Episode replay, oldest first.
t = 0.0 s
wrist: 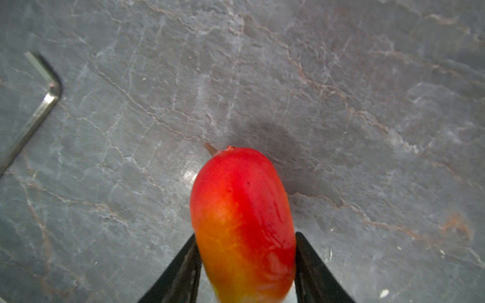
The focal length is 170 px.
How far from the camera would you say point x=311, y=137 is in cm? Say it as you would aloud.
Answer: Ten centimetres.
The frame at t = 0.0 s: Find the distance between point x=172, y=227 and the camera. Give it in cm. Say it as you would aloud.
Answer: Twelve centimetres.
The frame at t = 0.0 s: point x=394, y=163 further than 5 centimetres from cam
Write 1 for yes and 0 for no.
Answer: 1
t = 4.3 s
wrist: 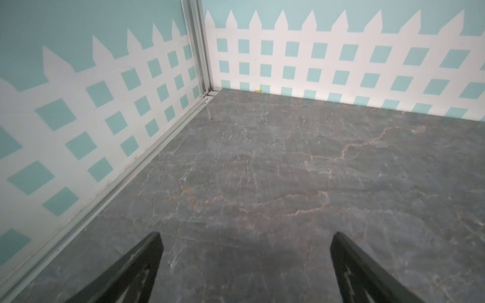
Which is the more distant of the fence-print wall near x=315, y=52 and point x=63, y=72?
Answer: The fence-print wall near x=315, y=52.
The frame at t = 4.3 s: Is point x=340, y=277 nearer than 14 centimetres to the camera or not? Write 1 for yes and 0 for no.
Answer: 1
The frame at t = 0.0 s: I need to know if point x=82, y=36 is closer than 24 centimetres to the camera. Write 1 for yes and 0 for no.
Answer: 1
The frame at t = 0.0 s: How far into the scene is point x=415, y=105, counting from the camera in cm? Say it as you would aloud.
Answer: Ten centimetres.
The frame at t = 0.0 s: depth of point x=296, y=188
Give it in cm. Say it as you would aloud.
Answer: Eleven centimetres.
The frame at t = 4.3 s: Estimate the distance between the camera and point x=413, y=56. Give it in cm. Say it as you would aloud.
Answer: Thirty-four centimetres.
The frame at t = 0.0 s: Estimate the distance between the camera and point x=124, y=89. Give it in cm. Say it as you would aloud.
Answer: Eleven centimetres.
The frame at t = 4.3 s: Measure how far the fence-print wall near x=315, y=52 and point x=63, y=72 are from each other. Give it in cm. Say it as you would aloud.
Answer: Forty-five centimetres.
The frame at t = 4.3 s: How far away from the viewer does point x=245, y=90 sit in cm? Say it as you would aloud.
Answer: Forty-five centimetres.
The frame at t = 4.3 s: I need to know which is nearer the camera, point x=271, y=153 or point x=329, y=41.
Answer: Point x=271, y=153.
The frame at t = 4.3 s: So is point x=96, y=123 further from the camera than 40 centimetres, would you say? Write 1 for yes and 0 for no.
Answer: 0
